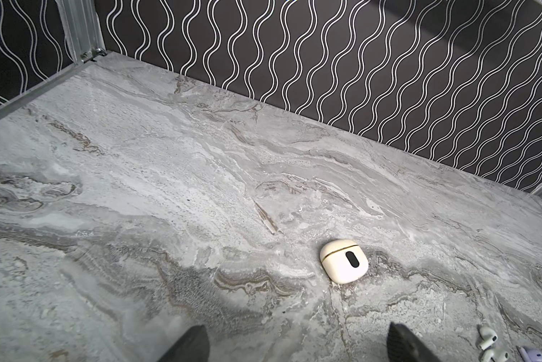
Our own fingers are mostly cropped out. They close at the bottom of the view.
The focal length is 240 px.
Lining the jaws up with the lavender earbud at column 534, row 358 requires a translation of 28 cm right and 19 cm down.
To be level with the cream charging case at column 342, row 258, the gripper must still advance 15 cm.
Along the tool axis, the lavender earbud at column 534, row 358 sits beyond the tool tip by 11 cm.
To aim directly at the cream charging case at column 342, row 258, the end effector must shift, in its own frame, down.
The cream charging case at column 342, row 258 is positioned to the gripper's right.
